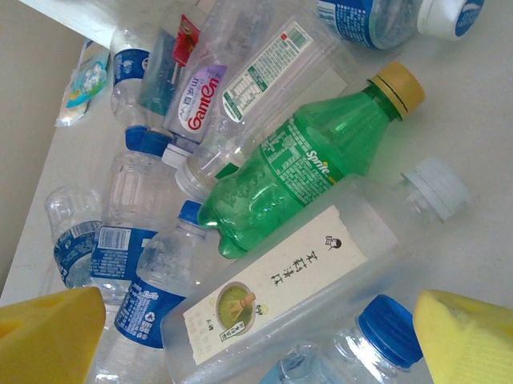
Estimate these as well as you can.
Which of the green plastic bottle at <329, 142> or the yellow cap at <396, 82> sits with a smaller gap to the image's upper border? the yellow cap
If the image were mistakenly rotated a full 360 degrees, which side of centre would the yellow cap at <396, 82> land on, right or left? right
